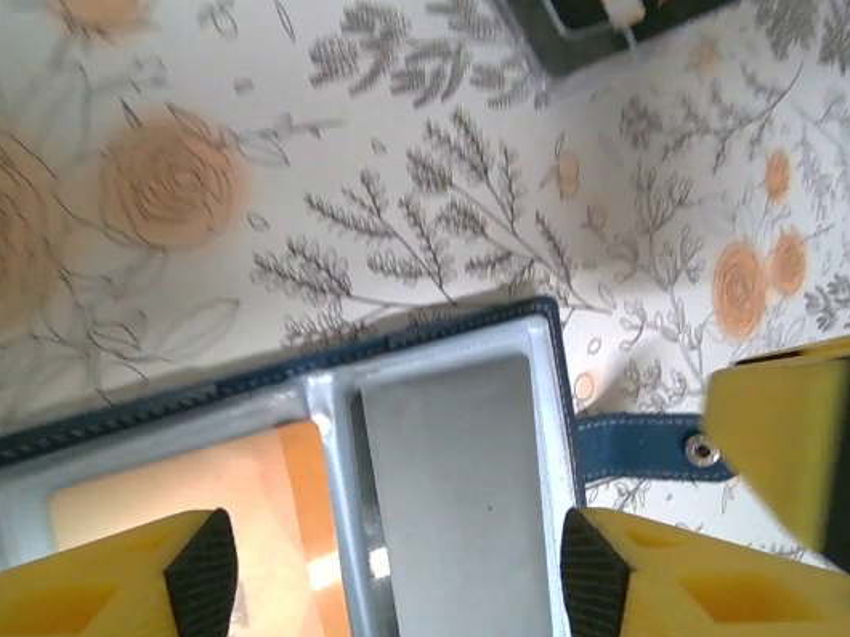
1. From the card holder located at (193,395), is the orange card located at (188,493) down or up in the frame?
Down
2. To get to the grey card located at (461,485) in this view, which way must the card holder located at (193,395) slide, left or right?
Right
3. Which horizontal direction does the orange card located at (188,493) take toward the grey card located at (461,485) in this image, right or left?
Right
